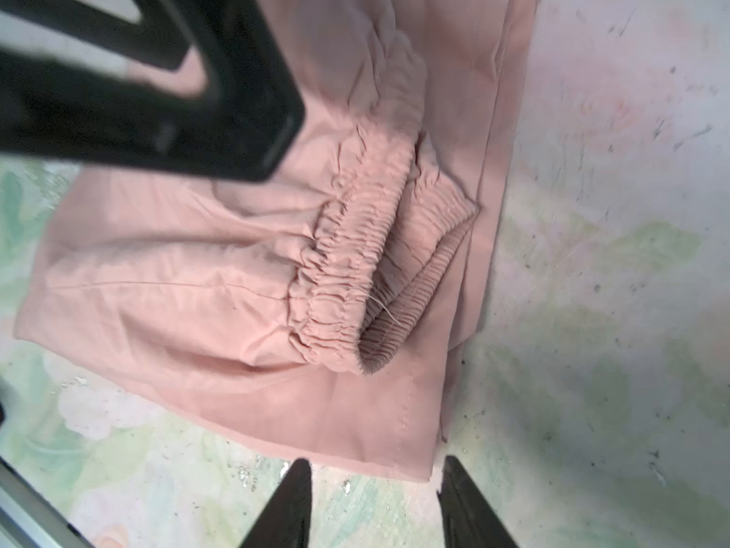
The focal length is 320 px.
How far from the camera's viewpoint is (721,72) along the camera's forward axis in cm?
20.6

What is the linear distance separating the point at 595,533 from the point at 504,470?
0.053 m

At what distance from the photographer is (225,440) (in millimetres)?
207

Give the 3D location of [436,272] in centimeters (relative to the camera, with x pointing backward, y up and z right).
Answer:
(-19.1, 0.0, 4.3)

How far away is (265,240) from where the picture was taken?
0.167 metres

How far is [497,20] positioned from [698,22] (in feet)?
0.419

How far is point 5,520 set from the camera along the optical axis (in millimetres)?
217

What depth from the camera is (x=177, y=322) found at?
171mm

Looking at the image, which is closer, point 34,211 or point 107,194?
point 107,194

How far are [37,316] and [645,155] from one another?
382 millimetres

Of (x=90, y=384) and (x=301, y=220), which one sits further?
(x=90, y=384)

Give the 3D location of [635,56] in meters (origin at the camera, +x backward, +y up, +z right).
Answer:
(-0.216, 0.135, 0.180)

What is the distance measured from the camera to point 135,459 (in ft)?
0.698

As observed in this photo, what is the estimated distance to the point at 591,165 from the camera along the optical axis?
0.206 m

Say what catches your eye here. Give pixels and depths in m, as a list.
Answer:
- floral mat [599, 337]: 0.185 m

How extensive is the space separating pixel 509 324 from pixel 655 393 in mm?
83

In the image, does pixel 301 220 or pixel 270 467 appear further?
pixel 270 467

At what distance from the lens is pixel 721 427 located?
16.6 centimetres
